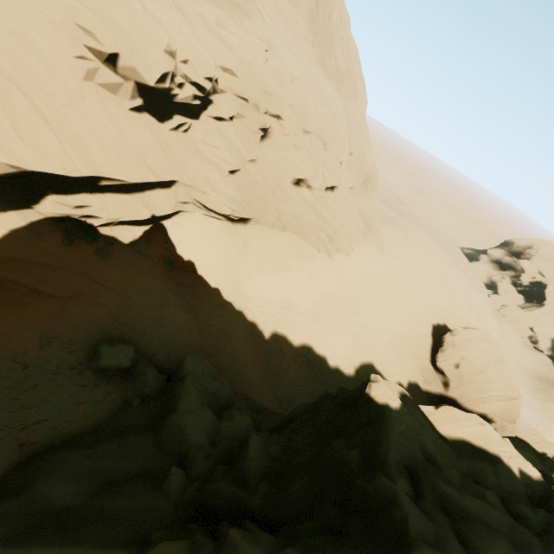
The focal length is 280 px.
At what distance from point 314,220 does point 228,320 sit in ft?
44.0

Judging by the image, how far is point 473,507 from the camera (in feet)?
22.9

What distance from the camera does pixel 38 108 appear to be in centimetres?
1033

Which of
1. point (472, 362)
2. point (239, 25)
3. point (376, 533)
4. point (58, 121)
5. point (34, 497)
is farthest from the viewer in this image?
point (472, 362)

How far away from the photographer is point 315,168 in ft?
79.1

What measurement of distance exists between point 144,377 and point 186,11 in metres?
19.3

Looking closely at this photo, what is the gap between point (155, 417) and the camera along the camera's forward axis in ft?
36.4

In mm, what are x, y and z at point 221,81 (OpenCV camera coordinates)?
(-3505, -12255, 17391)

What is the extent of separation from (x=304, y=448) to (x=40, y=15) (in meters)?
18.1

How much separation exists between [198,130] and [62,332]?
45.9 ft

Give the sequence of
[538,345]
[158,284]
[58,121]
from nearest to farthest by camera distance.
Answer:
[58,121]
[158,284]
[538,345]

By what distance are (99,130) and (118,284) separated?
7461mm

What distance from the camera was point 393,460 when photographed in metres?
7.82

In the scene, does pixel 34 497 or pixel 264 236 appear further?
pixel 264 236

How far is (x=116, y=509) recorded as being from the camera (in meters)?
8.12

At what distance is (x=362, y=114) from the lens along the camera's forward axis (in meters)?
33.1

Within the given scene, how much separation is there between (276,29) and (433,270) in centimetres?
3569

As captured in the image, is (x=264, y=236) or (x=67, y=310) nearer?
(x=67, y=310)

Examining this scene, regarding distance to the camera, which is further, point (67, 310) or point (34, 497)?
point (67, 310)

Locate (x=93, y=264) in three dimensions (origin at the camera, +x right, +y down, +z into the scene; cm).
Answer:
(-950, -65, 1431)

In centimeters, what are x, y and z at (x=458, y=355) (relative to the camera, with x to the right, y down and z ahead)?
(1856, 802, 2834)

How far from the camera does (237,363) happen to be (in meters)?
17.8

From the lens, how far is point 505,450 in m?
8.95
